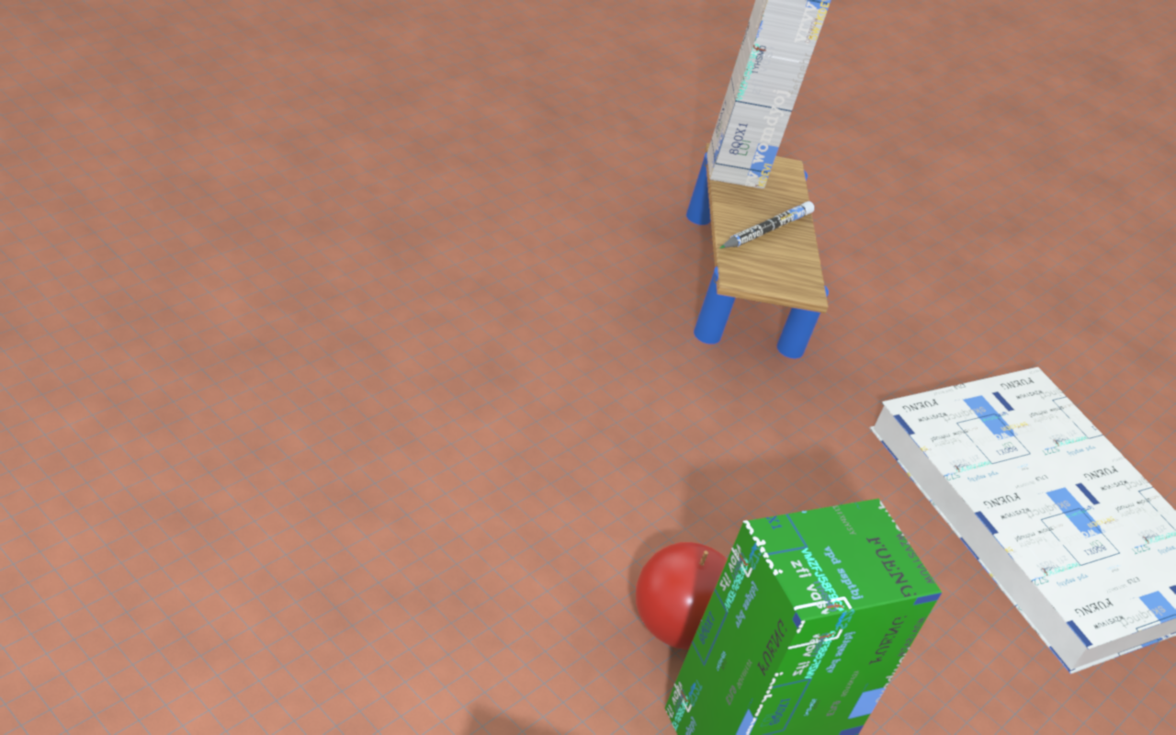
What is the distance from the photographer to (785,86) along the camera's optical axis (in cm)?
107.6

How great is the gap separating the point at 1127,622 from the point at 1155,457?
21.8 cm

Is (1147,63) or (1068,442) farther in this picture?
(1147,63)

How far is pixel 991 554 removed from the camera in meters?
0.954

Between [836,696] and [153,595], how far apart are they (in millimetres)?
382

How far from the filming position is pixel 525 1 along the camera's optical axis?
1418mm

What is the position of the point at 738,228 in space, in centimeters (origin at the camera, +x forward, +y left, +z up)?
(109.0, -11.5, 10.7)

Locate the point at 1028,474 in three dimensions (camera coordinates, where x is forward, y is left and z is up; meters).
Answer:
(1.001, -0.310, -0.075)

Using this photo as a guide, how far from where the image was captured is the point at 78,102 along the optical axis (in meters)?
1.135

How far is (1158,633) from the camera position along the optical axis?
0.938m

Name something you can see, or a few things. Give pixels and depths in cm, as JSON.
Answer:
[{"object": "box", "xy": [804, 626], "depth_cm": 67.7}]

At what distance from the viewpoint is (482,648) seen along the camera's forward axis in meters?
0.825

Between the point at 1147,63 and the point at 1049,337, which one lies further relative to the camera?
the point at 1147,63

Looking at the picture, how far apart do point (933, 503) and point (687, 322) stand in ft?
0.757

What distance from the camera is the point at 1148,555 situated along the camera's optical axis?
3.164 ft

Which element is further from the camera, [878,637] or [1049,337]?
[1049,337]

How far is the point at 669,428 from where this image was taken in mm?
998

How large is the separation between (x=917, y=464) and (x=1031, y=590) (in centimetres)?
12.3
